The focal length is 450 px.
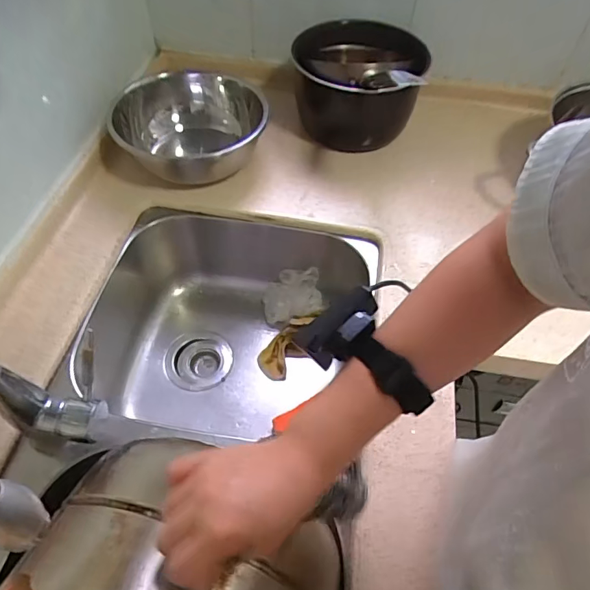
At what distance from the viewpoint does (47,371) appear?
54.7cm

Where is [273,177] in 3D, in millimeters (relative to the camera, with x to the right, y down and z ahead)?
(-36, -201, 771)

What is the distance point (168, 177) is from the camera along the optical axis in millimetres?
722

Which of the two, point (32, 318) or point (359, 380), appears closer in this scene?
point (359, 380)

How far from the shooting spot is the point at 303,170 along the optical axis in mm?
807

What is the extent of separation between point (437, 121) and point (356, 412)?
2.360ft

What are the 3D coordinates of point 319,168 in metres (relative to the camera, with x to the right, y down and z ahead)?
(0.044, -0.228, 0.816)

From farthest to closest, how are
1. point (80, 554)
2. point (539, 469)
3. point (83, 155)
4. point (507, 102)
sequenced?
point (507, 102) > point (83, 155) > point (80, 554) > point (539, 469)

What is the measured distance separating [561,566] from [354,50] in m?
0.919

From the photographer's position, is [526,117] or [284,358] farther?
[526,117]

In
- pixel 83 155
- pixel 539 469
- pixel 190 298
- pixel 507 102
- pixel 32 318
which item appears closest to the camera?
pixel 539 469

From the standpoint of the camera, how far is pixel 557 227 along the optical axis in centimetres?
26.2

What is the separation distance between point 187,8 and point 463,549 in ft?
4.144

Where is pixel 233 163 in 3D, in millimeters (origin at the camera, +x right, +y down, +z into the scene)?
(-105, -225, 767)

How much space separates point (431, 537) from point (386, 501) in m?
0.052

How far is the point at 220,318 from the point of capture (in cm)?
81.9

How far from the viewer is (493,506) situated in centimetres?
26.7

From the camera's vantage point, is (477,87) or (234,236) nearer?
(234,236)

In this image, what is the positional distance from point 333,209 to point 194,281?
0.953 feet

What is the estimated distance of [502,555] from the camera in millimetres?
231

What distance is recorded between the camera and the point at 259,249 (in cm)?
77.2

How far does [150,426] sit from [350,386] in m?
0.288

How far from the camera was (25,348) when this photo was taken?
1.836 ft
